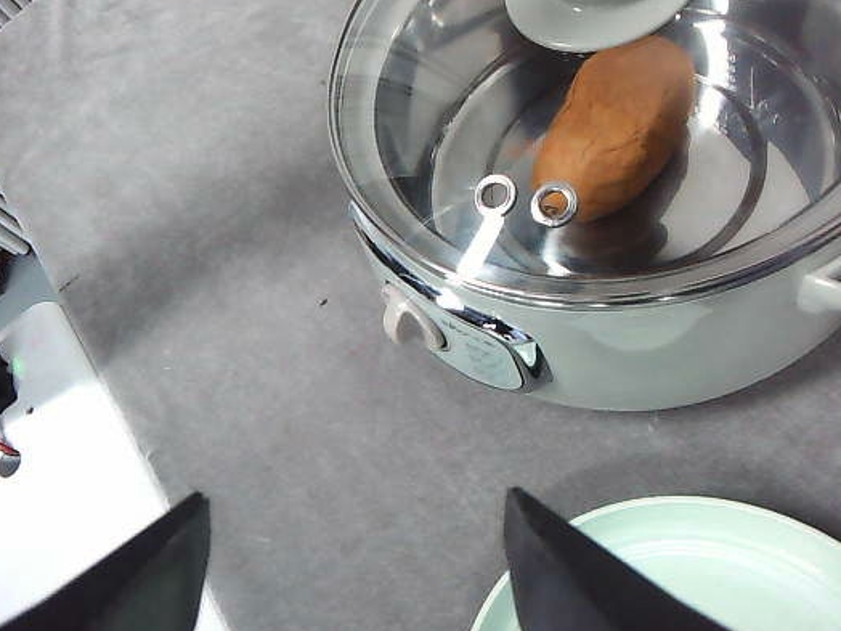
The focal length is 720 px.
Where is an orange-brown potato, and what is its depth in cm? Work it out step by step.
Pixel: (617, 130)
Edge pixels: (576, 214), (663, 39)
Size in pixels = √((663 - 576)² + (214 - 39)²) = 195 px
True size ≈ 8.5 cm
Distance = focal length · true size / size in pixels = 720 · 8.5 / 195 = 31.4 cm
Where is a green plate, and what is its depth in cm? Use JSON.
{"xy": [766, 575], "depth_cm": 31.5}
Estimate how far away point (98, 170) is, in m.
0.580
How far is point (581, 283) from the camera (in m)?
0.262
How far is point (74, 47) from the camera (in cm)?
65.7
